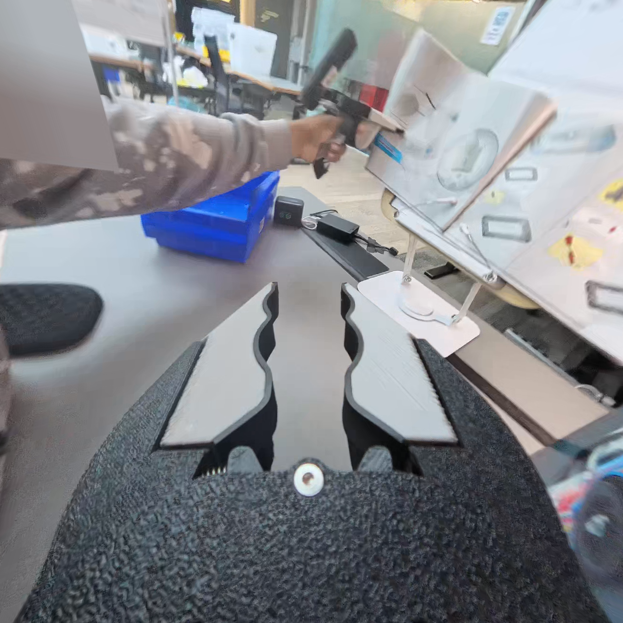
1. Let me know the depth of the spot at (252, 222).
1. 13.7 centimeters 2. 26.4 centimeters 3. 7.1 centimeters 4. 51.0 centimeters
4
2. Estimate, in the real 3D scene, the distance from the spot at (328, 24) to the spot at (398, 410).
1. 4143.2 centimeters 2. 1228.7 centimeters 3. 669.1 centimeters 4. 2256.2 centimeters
3
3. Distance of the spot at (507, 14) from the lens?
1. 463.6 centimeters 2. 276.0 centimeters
2
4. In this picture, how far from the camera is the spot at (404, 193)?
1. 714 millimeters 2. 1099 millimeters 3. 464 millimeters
3
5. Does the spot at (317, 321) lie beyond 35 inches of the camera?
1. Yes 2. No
2
